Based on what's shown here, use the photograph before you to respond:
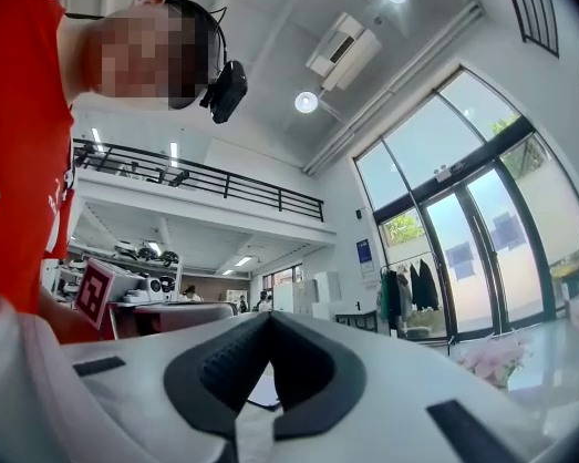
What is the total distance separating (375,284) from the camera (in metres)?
2.635

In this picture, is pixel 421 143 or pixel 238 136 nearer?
pixel 421 143

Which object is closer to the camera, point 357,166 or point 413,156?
point 413,156

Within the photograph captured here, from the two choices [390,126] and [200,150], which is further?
[200,150]

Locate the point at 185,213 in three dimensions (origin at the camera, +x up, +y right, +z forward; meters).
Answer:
(0.262, -1.536, 2.182)

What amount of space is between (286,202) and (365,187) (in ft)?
5.795

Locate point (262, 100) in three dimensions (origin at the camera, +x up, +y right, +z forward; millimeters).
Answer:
(3125, -581, 3282)

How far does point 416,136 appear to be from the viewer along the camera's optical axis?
2478mm

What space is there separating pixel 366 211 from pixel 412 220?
0.838 meters

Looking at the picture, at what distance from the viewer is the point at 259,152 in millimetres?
3723

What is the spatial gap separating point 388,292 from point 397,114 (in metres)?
3.305

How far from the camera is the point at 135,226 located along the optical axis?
269.6 cm

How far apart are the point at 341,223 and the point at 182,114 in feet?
15.359

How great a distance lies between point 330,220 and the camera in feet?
12.518

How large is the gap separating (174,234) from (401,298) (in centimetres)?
433.8

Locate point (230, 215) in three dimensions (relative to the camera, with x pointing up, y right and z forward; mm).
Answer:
(258, -950, 2584)

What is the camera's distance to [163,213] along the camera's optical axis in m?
2.016

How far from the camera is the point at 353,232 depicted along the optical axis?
127.13 inches

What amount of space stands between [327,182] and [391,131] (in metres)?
1.886

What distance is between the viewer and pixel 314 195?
4.149 metres

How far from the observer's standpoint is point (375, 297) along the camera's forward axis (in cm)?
257.6
